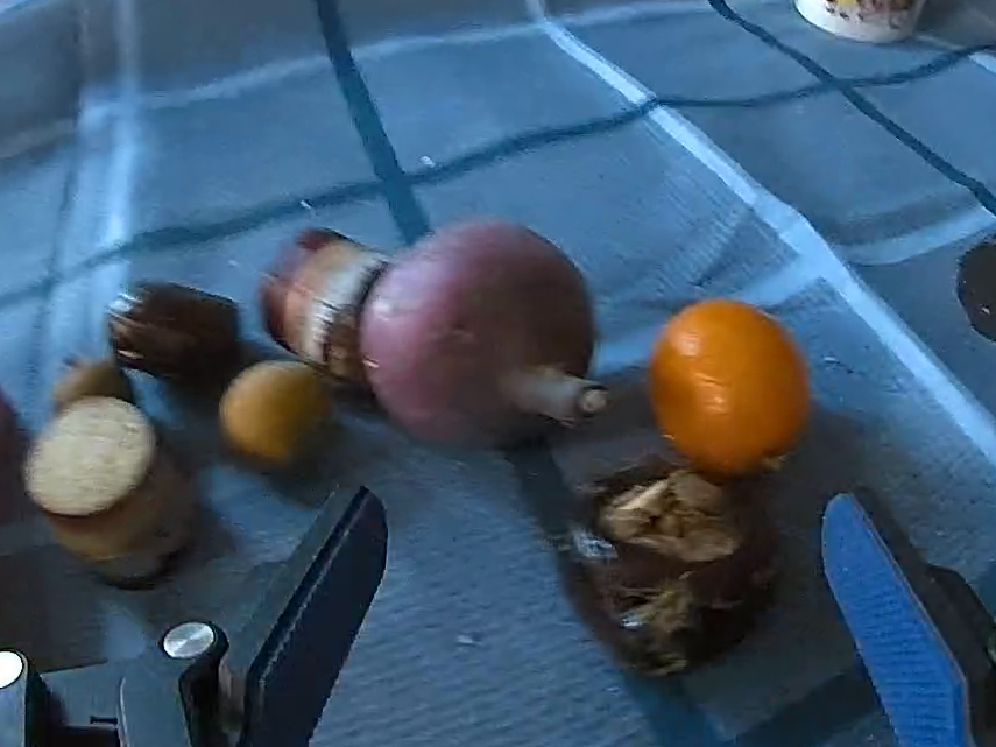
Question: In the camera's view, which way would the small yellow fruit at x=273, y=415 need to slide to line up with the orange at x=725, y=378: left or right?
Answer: Right.

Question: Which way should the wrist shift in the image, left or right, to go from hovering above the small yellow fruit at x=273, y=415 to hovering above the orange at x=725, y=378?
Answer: Right.

